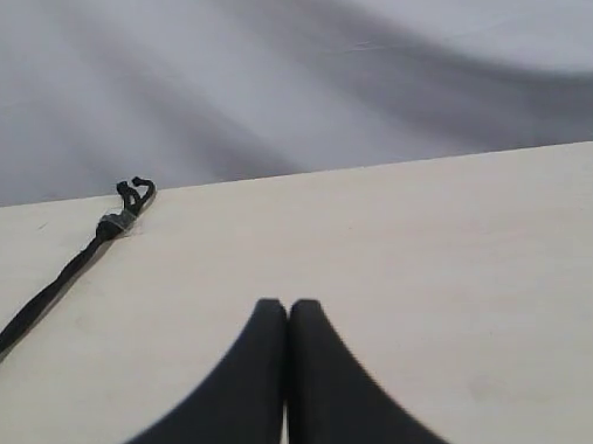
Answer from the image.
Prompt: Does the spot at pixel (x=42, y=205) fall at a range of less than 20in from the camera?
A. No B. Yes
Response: A

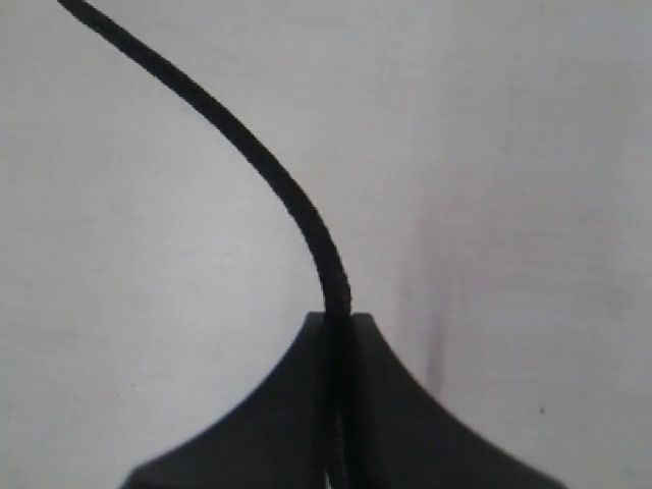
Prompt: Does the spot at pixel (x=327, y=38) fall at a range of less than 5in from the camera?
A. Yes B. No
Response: B

